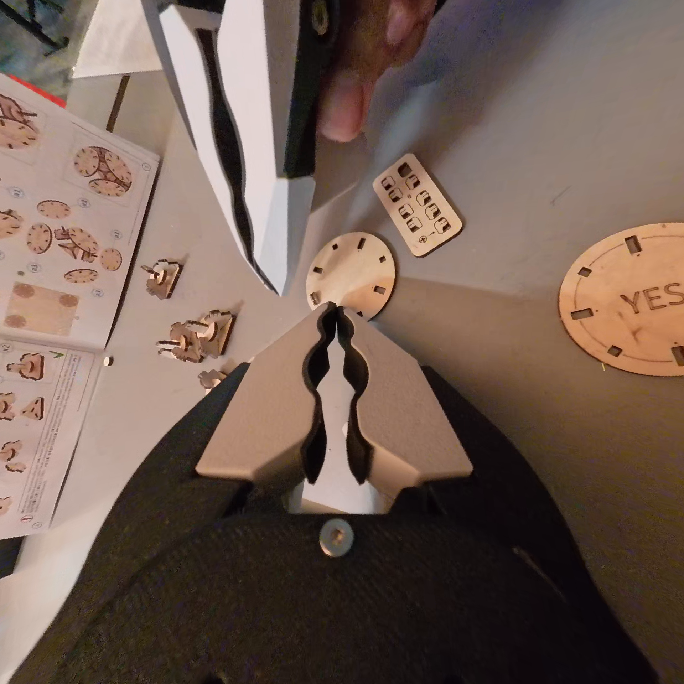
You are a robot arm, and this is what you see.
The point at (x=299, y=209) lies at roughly 0.11 m from the camera.
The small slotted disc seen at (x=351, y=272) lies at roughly 0.16 m from the camera.
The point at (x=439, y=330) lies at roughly 0.13 m from the camera.
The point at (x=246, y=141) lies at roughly 0.09 m from the camera.
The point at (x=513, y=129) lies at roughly 0.13 m from the camera.
